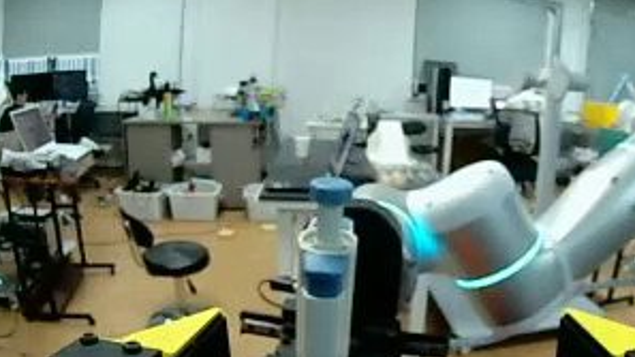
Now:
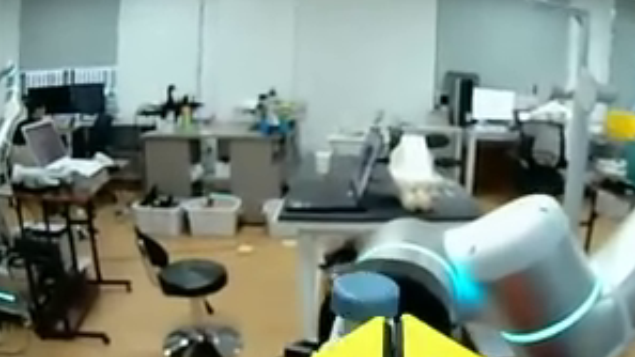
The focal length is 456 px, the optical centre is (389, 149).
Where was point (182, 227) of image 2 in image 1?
[164, 211]
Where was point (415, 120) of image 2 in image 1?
[393, 108]
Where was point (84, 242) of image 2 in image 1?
[68, 227]
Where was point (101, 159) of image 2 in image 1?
[87, 143]
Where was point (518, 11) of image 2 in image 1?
[497, 2]
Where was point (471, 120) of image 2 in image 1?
[448, 108]
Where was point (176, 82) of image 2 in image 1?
[158, 69]
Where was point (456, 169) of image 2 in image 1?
[433, 156]
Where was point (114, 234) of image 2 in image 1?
[97, 219]
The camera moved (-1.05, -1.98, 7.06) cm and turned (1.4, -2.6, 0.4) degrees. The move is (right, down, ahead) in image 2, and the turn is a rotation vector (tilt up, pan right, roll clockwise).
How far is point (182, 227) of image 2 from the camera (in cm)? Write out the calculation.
Same point in image 1: (164, 211)
Lens distortion: too large to triangulate
Depth ≈ 312.9 cm
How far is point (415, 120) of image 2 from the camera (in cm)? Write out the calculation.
Same point in image 1: (393, 108)
Lens distortion: small
Without the rotation = (393, 108) rotated by (-1.4, 2.6, -0.4) degrees = (413, 119)
Parallax in x = 413 - 415 = -2 px, too small to triangulate
Depth ≈ 506.9 cm
